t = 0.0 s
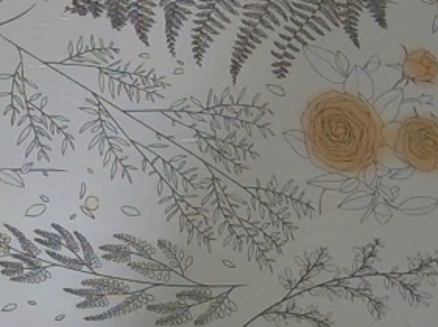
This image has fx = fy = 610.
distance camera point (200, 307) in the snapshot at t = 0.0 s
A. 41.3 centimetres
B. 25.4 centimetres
B
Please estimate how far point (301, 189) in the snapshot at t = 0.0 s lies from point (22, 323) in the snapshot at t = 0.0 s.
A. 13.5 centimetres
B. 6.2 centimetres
A
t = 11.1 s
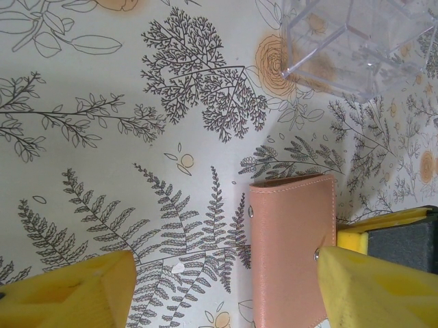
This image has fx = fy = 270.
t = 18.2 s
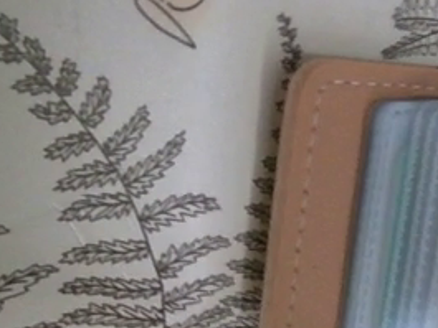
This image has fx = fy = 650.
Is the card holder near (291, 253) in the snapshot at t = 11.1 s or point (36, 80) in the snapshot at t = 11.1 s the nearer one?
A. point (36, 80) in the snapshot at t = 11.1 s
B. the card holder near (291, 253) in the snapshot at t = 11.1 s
A
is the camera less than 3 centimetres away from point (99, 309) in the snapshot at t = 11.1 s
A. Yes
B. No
B
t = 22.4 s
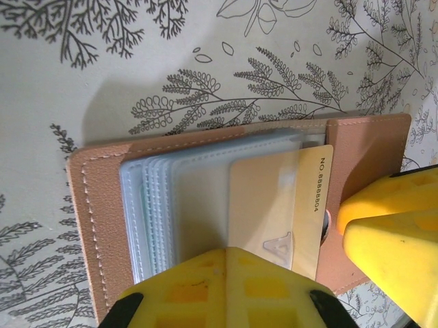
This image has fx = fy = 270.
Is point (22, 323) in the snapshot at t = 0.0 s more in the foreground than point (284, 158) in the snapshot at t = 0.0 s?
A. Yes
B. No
A
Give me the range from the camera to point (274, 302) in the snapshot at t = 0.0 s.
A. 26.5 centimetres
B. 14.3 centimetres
A
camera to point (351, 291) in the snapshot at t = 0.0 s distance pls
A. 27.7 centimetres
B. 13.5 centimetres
A
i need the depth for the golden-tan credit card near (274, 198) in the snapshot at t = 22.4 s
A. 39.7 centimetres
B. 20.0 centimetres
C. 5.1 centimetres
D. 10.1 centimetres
D
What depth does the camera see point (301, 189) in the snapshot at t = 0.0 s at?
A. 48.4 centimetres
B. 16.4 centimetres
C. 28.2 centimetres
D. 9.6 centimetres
C
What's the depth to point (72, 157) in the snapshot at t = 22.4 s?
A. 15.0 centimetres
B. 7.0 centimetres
B
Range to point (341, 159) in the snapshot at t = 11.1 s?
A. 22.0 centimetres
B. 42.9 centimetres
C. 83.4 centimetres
A
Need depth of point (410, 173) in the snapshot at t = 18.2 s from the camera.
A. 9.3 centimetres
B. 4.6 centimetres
A
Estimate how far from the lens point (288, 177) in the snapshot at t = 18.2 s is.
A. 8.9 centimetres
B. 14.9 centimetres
A
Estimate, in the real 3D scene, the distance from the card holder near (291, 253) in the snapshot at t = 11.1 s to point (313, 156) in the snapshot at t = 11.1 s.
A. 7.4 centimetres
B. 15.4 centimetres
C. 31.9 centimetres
A
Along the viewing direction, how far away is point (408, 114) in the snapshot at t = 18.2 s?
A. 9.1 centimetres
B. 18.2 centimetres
A
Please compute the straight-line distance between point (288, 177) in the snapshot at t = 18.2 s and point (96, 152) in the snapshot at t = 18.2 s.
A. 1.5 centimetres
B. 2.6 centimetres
B
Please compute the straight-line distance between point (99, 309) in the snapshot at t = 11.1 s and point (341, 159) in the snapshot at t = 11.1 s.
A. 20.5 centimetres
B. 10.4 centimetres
A
